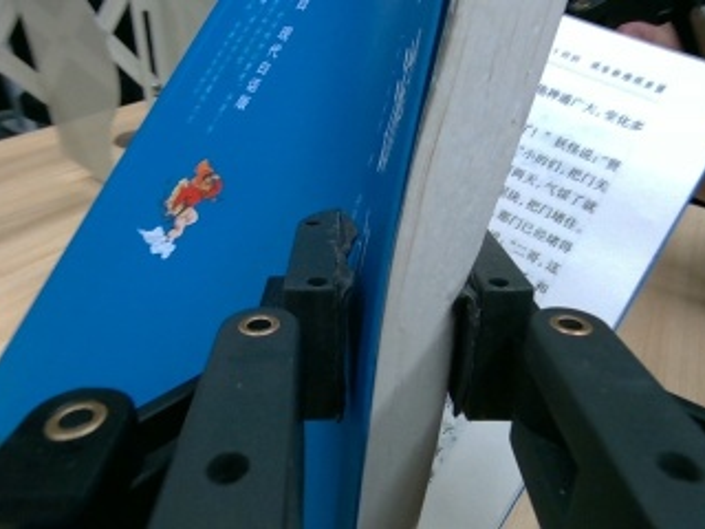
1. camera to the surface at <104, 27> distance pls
I'd say 36 cm.
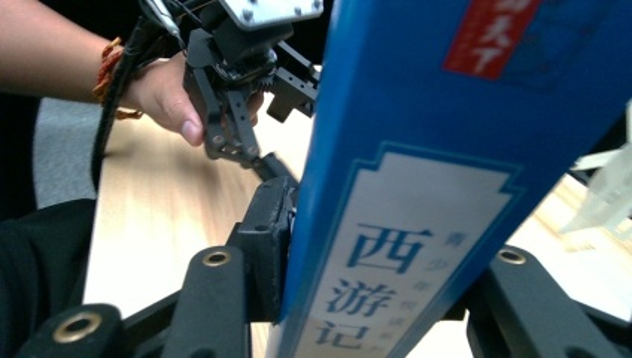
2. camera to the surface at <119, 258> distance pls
I'd say 24 cm.
